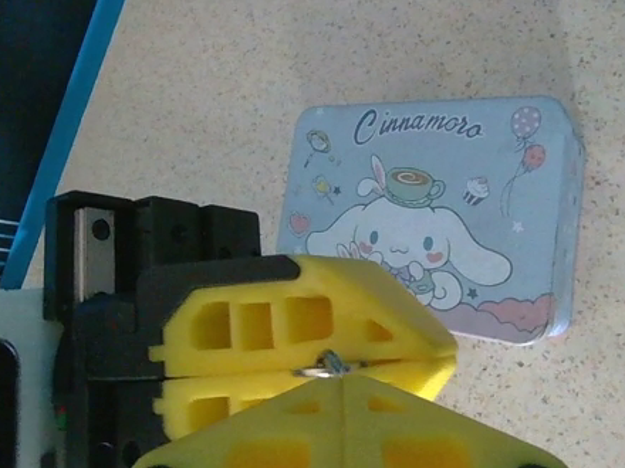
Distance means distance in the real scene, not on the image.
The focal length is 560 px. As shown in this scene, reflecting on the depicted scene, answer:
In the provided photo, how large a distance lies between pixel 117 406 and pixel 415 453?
0.307 ft

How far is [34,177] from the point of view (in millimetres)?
724

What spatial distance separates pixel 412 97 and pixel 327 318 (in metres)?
0.32

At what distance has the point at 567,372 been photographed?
32.7 cm

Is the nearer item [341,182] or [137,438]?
[137,438]

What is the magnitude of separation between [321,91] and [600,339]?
280mm

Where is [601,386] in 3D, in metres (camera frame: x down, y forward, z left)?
(0.087, 0.315, -0.166)

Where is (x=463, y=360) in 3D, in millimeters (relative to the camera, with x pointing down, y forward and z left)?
(82, 364, -99)

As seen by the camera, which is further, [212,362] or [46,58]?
[46,58]

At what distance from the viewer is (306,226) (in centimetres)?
35.8

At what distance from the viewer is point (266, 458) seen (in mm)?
75

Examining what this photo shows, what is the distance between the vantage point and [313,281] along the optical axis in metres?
0.12

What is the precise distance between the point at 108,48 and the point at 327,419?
672 mm

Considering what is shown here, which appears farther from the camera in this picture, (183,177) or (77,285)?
(183,177)

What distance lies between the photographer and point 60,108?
0.72m

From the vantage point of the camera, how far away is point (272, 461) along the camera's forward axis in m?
0.08

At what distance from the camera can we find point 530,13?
365 mm

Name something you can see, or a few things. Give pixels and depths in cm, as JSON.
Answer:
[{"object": "Cinnamoroll tin", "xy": [441, 209], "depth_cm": 30.6}]
